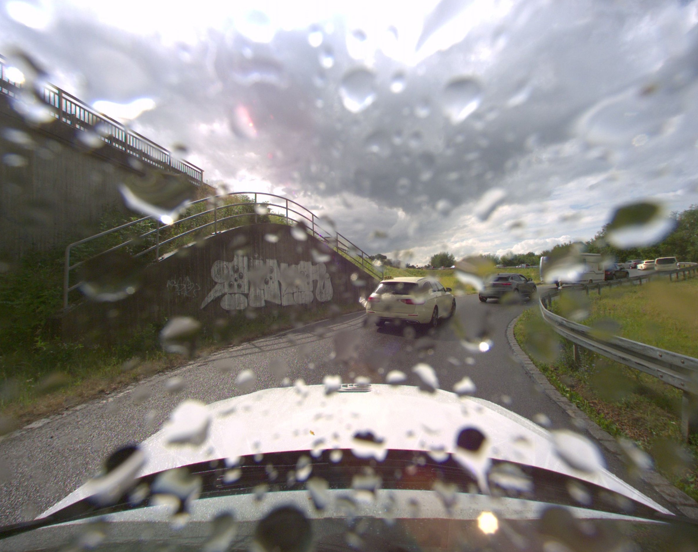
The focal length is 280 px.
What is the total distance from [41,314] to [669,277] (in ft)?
119

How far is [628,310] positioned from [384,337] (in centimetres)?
993

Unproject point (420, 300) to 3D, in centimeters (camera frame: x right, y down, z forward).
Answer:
(184, 63, 743)

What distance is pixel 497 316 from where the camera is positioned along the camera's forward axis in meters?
10.3

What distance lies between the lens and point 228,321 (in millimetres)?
7890

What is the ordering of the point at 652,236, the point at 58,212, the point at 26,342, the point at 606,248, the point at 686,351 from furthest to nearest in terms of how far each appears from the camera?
the point at 606,248 > the point at 652,236 > the point at 58,212 > the point at 686,351 > the point at 26,342

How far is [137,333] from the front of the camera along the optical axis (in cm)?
595

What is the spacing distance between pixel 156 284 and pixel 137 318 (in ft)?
2.97

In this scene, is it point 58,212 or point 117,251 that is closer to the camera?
point 117,251

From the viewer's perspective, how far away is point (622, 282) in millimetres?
18498

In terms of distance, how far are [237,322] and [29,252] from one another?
625 centimetres

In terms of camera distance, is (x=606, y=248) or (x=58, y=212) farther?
(x=606, y=248)

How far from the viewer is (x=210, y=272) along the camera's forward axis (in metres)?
8.56

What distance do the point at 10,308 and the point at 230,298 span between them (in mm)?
4670

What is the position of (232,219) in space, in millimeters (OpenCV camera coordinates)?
(-4793, -2278, 11474)

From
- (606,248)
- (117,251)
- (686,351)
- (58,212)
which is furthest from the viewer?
(606,248)

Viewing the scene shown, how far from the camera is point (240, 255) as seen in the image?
9745 mm

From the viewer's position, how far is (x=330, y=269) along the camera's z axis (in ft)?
47.5

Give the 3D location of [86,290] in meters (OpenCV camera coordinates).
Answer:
(-5.84, 0.32, 6.19)

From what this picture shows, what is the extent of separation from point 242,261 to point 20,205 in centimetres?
609

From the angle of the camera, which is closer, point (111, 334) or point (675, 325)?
point (111, 334)

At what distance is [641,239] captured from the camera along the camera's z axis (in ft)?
208

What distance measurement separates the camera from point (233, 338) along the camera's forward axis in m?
6.86
